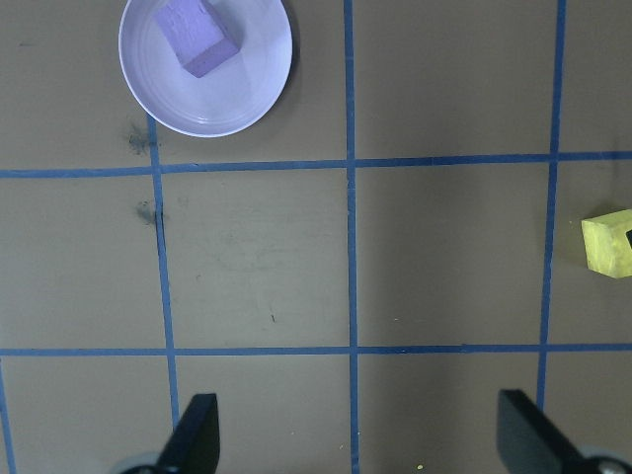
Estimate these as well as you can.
Work out how far the lavender plate at pixel column 247, row 95 is from the camera's viewpoint.
54.3 cm
Report the depth value at pixel column 331, row 324.
58.7 cm
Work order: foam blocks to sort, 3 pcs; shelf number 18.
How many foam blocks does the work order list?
The work order lists 3 pcs of foam blocks.
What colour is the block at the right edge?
Yellow
Estimate depth: pixel column 351, row 118.
54.7 cm
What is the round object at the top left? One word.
Plate
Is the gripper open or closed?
It is open.
